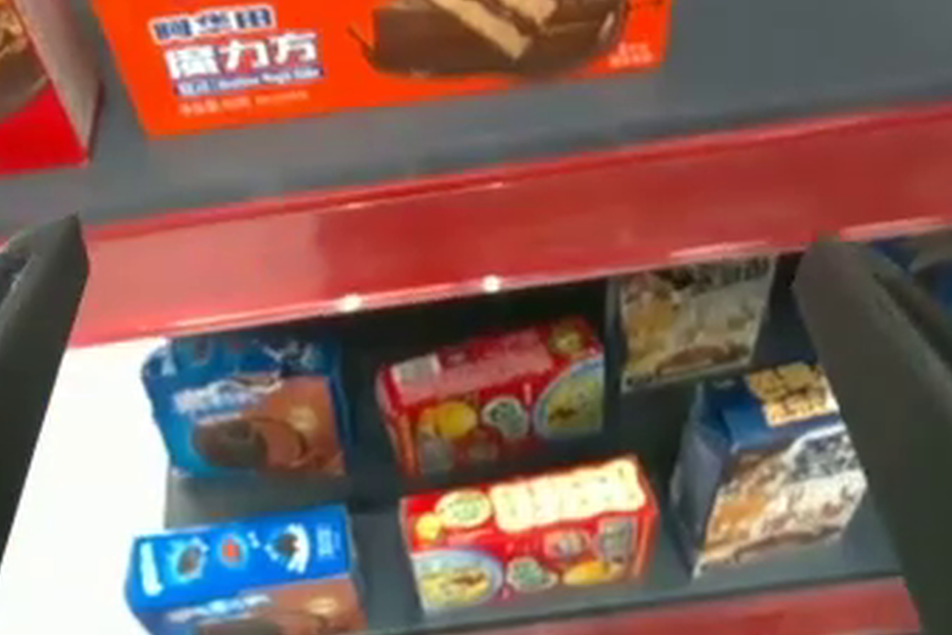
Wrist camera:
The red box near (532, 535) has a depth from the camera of 53 centimeters.
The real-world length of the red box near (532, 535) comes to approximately 14 centimeters.
